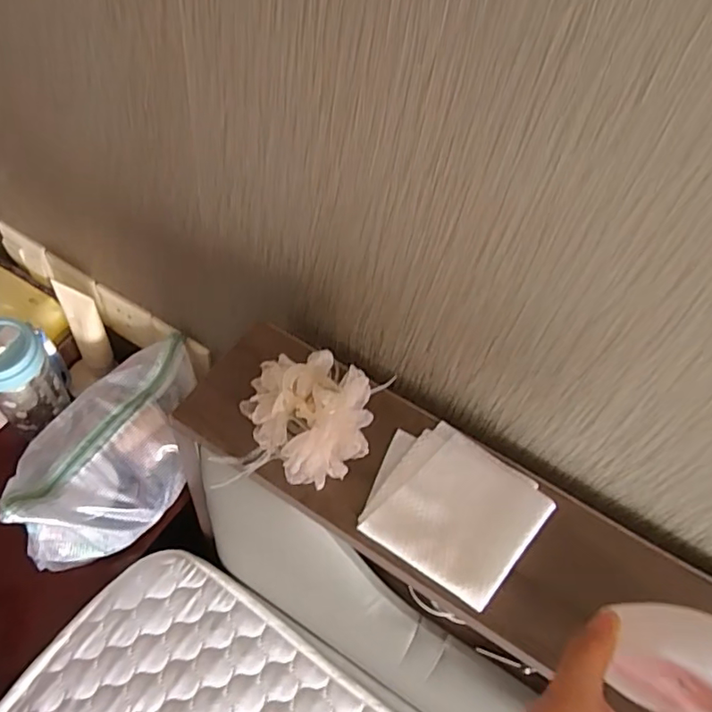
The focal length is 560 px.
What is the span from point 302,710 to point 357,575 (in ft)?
0.675

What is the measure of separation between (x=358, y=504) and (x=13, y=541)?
1.677 ft

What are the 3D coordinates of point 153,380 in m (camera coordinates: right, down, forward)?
(-0.234, 0.029, 0.621)

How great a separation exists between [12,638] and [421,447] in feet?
1.744

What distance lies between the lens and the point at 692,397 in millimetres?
349

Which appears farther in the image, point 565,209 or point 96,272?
point 96,272

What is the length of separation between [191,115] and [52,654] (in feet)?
1.724

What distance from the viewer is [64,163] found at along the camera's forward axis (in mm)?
545

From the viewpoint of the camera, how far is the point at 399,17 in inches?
11.68

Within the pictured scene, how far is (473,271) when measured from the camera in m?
0.370

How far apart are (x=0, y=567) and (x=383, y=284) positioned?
576 millimetres

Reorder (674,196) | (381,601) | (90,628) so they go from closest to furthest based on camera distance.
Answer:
(674,196)
(381,601)
(90,628)

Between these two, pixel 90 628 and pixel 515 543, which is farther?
pixel 90 628

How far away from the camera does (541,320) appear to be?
36.7 centimetres

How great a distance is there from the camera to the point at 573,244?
0.327 meters

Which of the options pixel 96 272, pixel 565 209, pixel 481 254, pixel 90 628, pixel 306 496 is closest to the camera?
pixel 565 209

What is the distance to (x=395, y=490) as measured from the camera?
0.403 meters

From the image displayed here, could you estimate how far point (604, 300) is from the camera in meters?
0.338

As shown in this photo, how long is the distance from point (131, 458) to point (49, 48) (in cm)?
37.7

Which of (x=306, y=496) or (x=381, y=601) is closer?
(x=306, y=496)

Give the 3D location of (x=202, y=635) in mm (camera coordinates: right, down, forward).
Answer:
(-162, 298, 546)

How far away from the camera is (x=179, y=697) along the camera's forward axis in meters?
0.508

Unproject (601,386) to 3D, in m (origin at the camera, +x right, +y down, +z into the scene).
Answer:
(0.148, 0.023, 0.378)
